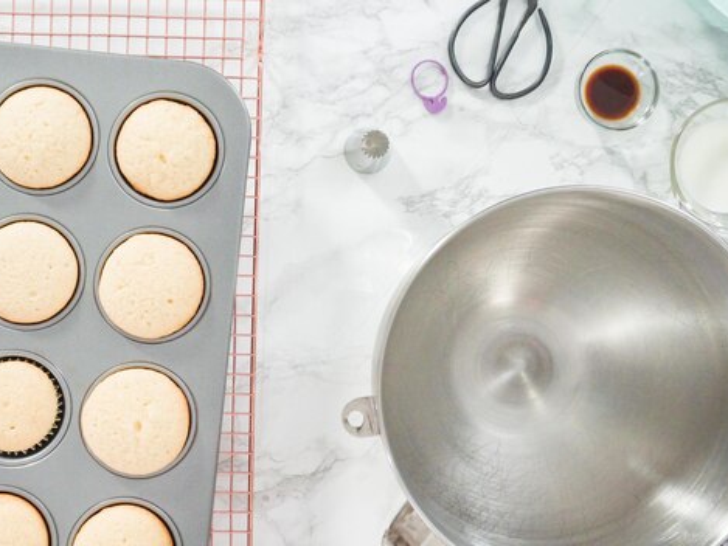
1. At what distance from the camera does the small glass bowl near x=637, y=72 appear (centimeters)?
Its depth is about 92.1 cm.
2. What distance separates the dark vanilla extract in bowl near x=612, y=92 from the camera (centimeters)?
The dark vanilla extract in bowl near x=612, y=92 sits about 91.8 cm away.
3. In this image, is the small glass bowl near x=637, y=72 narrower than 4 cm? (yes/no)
No.
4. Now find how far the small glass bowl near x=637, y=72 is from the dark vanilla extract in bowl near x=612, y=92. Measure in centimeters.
Estimated: 2.3 cm.
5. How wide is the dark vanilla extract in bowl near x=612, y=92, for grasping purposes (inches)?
1.5 in or so.
